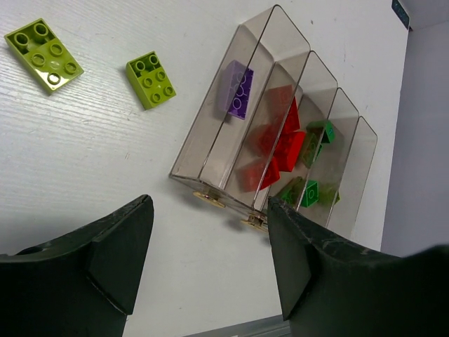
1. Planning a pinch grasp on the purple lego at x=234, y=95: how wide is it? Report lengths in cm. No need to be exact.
4
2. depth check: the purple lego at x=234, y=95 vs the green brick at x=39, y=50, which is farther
purple lego
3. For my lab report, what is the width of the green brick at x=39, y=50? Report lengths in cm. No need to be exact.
3
